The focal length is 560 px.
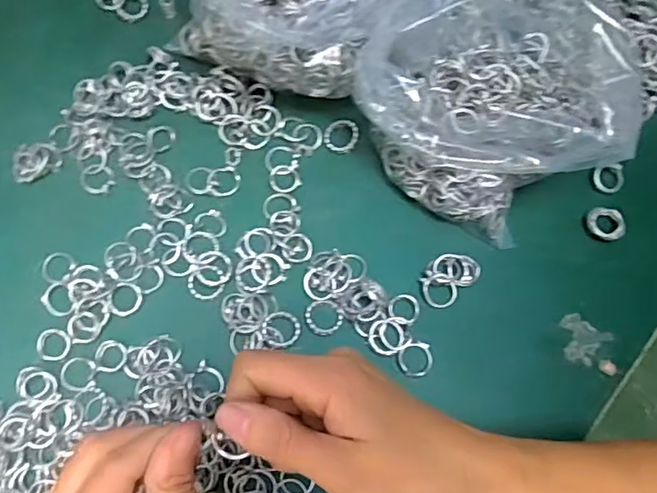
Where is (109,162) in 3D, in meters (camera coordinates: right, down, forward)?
(-0.154, -0.056, 0.397)

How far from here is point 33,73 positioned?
41.9 cm

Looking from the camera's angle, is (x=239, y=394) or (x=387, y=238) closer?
(x=239, y=394)

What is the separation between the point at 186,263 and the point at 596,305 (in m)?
0.272

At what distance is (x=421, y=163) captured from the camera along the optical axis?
15.09 inches

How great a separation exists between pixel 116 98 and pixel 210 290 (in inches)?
6.31

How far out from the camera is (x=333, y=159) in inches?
16.15

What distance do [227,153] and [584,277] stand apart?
257mm

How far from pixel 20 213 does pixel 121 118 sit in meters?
0.096

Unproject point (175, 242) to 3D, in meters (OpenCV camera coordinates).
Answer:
(-0.104, -0.001, 0.377)

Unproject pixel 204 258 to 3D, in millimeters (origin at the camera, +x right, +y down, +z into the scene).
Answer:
(-83, 10, 373)

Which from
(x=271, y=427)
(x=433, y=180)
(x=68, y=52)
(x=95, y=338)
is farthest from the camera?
(x=68, y=52)

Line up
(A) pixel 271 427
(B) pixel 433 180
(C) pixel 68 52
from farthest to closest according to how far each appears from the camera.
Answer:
(C) pixel 68 52, (B) pixel 433 180, (A) pixel 271 427

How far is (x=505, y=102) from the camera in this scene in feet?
1.170

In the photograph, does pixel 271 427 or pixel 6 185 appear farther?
pixel 6 185

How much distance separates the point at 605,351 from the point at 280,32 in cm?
28.9

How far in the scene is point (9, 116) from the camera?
1.328ft

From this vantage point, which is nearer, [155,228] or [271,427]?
[271,427]

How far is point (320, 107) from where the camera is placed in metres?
0.423

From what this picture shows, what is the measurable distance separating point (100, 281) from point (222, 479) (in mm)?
150

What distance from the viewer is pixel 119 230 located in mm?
379

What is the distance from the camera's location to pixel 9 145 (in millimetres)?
396

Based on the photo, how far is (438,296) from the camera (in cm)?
37.6
